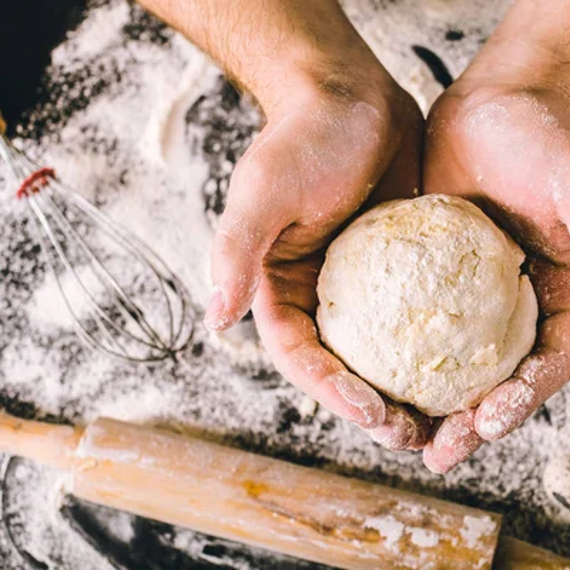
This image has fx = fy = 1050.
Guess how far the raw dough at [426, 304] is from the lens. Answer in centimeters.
42.1 centimeters.
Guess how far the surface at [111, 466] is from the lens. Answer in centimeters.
51.5 centimeters.
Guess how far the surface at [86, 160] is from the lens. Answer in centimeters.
59.1 centimeters.
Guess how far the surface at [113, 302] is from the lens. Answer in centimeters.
58.3 centimeters.
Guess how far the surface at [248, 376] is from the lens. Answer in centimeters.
57.0 centimeters.
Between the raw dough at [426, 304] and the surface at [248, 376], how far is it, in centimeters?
18.2 centimeters.
